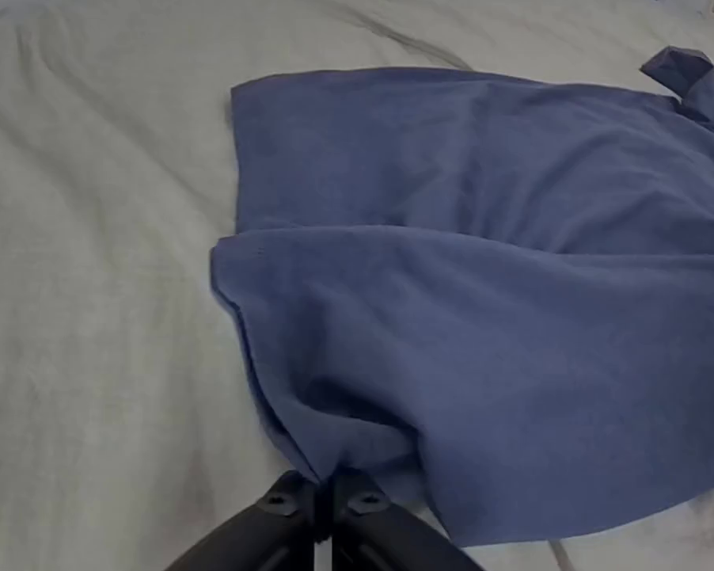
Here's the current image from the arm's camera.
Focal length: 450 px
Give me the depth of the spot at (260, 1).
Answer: 0.508m
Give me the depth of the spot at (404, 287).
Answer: 0.196m
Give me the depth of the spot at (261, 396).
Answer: 0.166m
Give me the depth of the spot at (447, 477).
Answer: 0.146m
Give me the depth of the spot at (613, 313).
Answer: 0.196m
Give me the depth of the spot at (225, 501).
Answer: 0.142m
